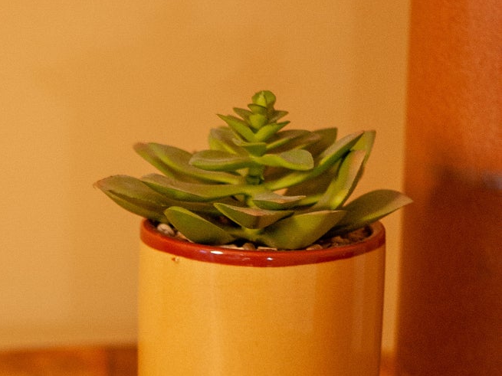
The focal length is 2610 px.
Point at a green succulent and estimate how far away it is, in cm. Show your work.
Position in the image: (257, 182)
Opposite edges: (97, 182), (399, 192)
Size in pixels = sqrt((399 - 97)**2 + (192 - 182)**2) = 302 px
Real size ~ 10.0 cm
Depth = focal length * real size / size in pixels = 2610 * 10.0 / 302 = 86.4 cm
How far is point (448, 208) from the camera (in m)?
0.941
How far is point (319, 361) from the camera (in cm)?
85.8
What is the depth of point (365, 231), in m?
0.879
